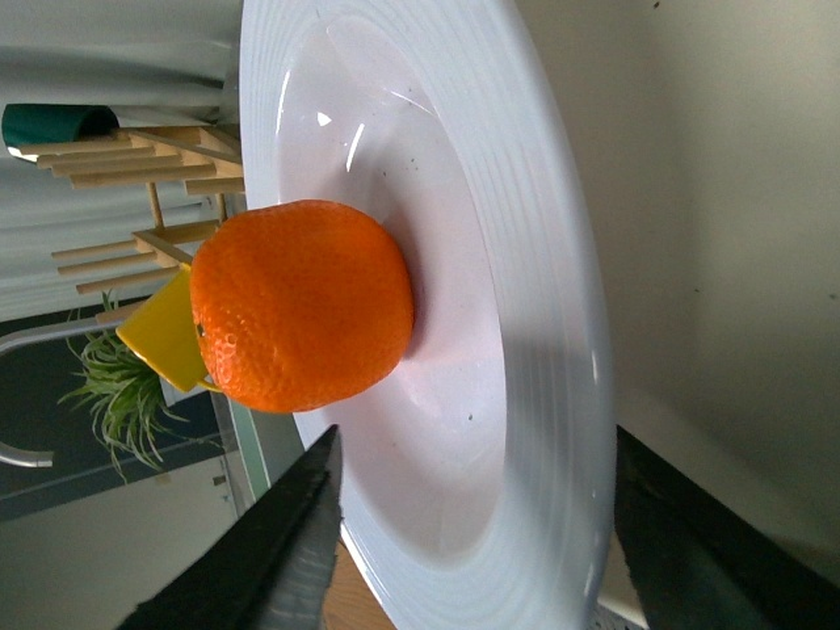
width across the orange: 2.6 in.
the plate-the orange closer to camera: The plate.
